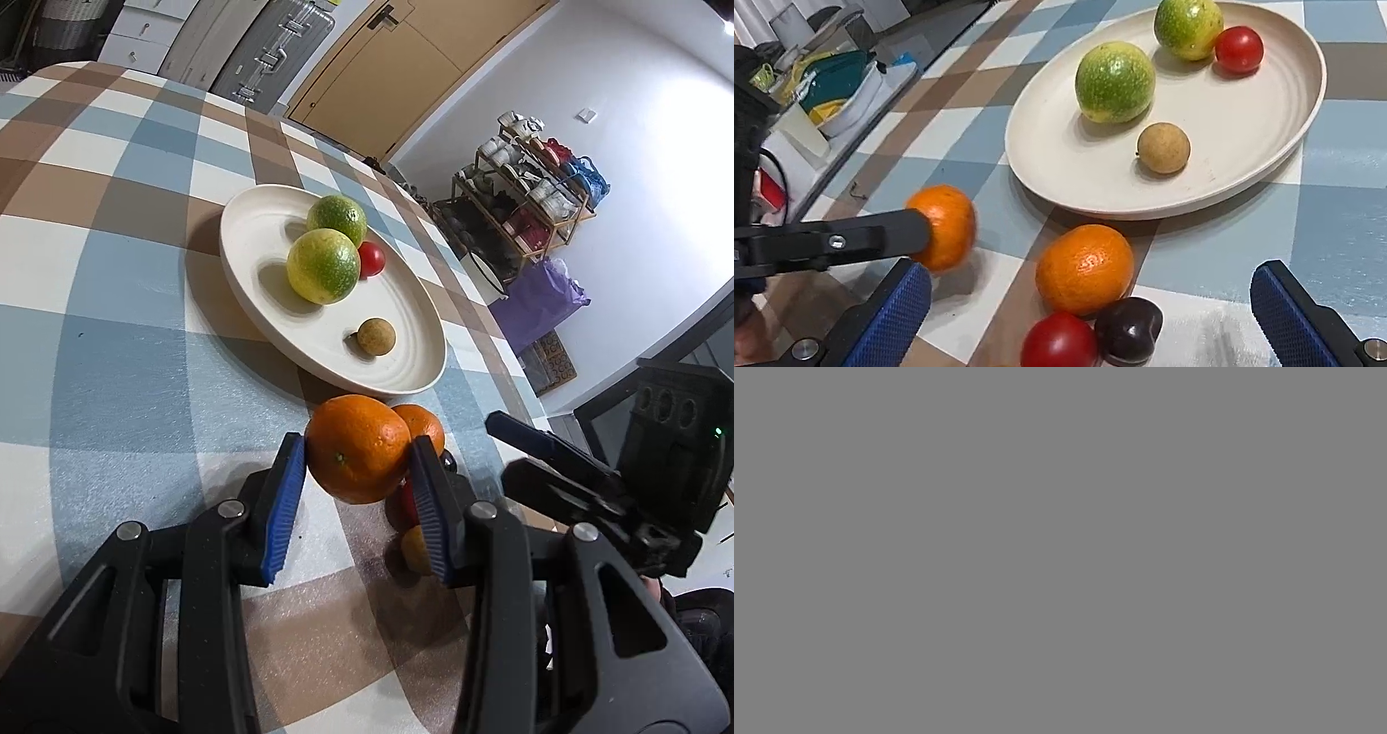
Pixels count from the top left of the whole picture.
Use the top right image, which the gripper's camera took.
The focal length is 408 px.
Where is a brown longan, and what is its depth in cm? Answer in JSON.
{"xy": [1162, 147], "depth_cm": 20.0}
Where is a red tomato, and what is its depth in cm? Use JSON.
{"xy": [1239, 50], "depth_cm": 23.3}
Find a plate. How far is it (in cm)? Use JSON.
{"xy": [1304, 67], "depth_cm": 21.5}
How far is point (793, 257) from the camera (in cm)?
13.3
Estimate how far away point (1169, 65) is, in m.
0.284
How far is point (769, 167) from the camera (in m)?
0.606
